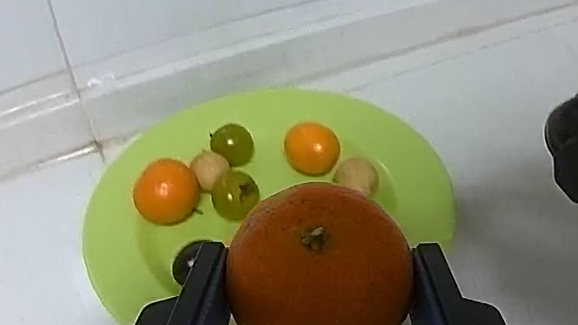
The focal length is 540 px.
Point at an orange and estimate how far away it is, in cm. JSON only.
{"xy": [317, 282], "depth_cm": 9.6}
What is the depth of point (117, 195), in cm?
31.6
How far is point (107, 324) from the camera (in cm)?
26.0
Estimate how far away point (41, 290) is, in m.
0.278
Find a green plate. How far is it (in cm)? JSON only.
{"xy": [128, 254], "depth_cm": 28.2}
